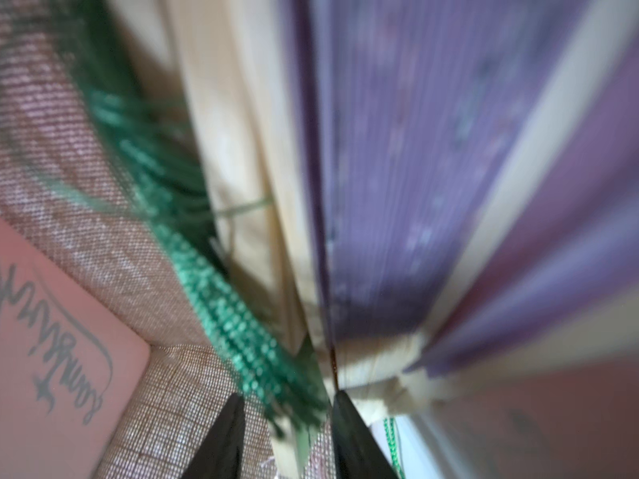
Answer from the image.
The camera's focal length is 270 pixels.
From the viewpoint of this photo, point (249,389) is 0.075 m away.
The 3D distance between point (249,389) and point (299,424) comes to 0.020 m.
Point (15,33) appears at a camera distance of 0.052 m.
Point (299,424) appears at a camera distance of 0.081 m.
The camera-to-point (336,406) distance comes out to 0.085 m.
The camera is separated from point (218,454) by 0.062 m.
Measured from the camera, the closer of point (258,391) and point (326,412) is point (258,391).
